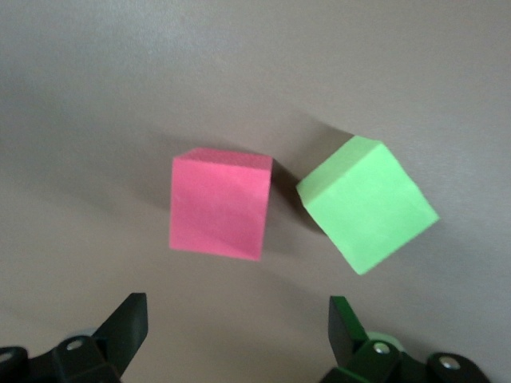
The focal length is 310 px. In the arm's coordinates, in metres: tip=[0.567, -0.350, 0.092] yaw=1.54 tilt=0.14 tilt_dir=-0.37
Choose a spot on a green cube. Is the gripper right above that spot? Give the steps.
Green cube: pixel (361, 197)
Where the gripper would land: (250, 243)
Error right in the image ≈ 0.072 m
Error up in the image ≈ 0.053 m
Image right, in the arm's axes = (cos(yaw), sin(yaw)) = (cos(1.54), sin(1.54)) = (0.031, 1.000)
Image up, in the arm's axes = (-sin(yaw), cos(yaw)) = (-1.000, 0.031)
Move = error right × image right + error up × image up = 0.072 × (0.031, 1.000) + 0.053 × (-1.000, 0.031) = (-0.051, 0.074) m
Target = tip + move = (0.567, -0.350) + (-0.051, 0.074) = (0.516, -0.276) m
Length of the move = √((-0.051)² + 0.074²) = 0.090 m
Lined up (within 0.02 m)? 0.090 ≥ 0.02, so no
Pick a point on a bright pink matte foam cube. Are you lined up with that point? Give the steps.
Bright pink matte foam cube: pixel (220, 187)
Where the gripper would land: (250, 243)
Error right in the image ≈ -0.013 m
Error up in the image ≈ 0.061 m
Image right, in the arm's axes = (cos(yaw), sin(yaw)) = (cos(1.54), sin(1.54)) = (0.031, 1.000)
Image up, in the arm's axes = (-sin(yaw), cos(yaw)) = (-1.000, 0.031)
Move = error right × image right + error up × image up = -0.013 × (0.031, 1.000) + 0.061 × (-1.000, 0.031) = (-0.061, -0.011) m
Target = tip + move = (0.567, -0.350) + (-0.061, -0.011) = (0.506, -0.361) m
Length of the move = √((-0.061)² + (-0.011)²) = 0.062 m
Lined up (within 0.02 m)? 0.062 ≥ 0.02, so no
